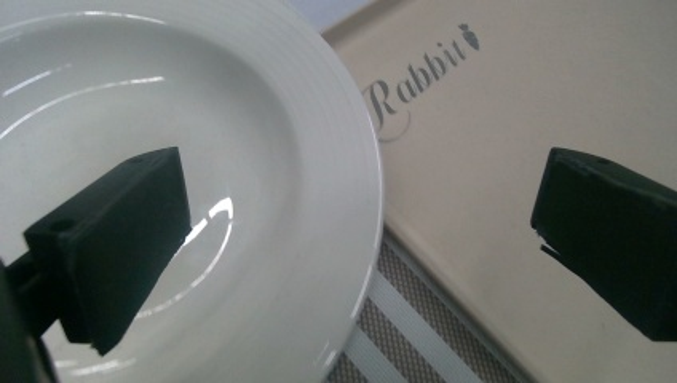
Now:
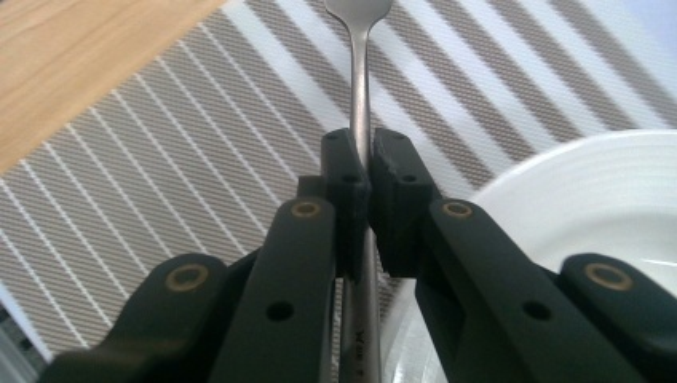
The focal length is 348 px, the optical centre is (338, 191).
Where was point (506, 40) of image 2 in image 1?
out of view
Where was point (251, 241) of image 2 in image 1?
out of view
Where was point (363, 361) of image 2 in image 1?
out of view
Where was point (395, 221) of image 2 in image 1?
moved
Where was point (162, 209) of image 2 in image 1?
out of view
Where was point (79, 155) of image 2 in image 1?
out of view
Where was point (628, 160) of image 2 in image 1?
out of view
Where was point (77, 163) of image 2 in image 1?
out of view
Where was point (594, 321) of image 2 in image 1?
on the gripper
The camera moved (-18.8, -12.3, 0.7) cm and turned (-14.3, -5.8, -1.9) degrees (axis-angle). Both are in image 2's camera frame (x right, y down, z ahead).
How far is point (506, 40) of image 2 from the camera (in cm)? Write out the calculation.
Match in image 1: out of view, so can't triangulate
Depth by eye: about 16.6 cm
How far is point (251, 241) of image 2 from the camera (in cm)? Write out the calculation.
Match in image 1: out of view, so can't triangulate
Depth by eye: about 14.9 cm
